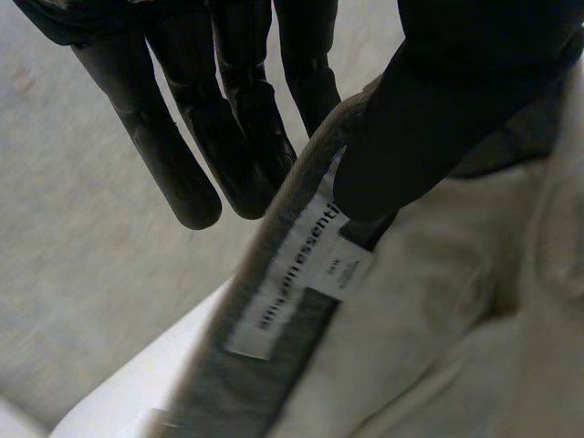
Prompt: Is it more than 0.42 m from the camera to the spot at column 209, row 296?
Response: Yep

Prompt: What is the depth value of the spot at column 5, row 161? Tell me briefly.
Response: Close to 0.489 m.

Prompt: Please tell me the depth of the spot at column 34, row 379 as seen from the camera. Tell me briefly.
Response: Roughly 0.539 m from the viewpoint.

Prompt: From where this photo was taken, how far away is the spot at column 5, row 278? Tell me briefly.
Response: Its depth is about 0.508 m.

